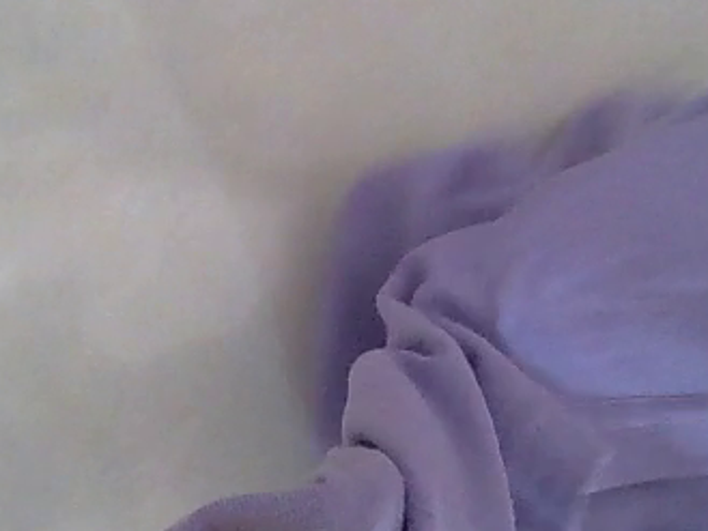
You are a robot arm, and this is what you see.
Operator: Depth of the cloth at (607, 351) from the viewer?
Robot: 231 millimetres
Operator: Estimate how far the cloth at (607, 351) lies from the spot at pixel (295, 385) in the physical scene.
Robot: 89 millimetres
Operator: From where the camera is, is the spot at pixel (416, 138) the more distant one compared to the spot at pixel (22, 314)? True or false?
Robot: true
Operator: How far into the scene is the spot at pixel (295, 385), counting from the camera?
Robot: 249 millimetres
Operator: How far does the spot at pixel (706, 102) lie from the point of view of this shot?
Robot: 302 millimetres
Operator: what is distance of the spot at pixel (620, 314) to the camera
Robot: 235 millimetres
